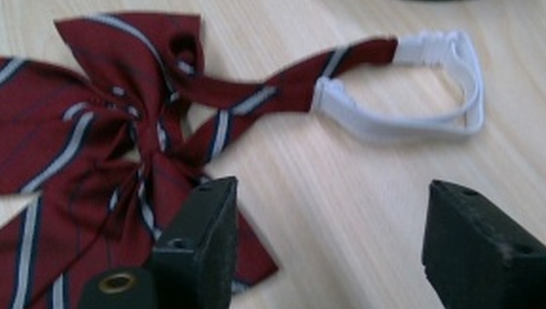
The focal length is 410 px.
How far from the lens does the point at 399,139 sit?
0.561ft

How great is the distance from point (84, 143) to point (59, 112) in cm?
1.9

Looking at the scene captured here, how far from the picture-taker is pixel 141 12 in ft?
0.621

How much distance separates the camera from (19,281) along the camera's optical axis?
0.151 meters

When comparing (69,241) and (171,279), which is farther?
(69,241)

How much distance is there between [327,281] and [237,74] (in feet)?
0.319

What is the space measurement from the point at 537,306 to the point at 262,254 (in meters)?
0.098

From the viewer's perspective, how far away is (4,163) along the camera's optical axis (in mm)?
172

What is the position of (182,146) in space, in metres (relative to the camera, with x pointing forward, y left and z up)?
(0.158, 0.034, 0.003)

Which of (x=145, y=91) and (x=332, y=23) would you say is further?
(x=332, y=23)

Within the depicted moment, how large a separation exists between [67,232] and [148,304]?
11.3 centimetres

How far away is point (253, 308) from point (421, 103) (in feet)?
0.363

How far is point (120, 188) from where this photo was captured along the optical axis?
15.5 centimetres

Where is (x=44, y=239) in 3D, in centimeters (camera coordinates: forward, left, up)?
(15.7, 8.6, -3.3)

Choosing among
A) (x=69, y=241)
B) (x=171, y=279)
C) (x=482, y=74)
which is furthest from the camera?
(x=482, y=74)

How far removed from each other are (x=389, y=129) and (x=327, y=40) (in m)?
0.056

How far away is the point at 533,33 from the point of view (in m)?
0.188

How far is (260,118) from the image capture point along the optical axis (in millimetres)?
177

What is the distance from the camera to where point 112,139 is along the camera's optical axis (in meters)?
0.170

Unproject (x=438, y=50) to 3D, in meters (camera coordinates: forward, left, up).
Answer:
(0.178, -0.072, 0.045)

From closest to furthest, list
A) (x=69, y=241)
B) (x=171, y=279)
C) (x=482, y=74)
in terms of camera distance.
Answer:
1. (x=171, y=279)
2. (x=69, y=241)
3. (x=482, y=74)

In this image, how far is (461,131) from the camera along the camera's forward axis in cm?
15.9

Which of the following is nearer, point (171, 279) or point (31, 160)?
point (171, 279)
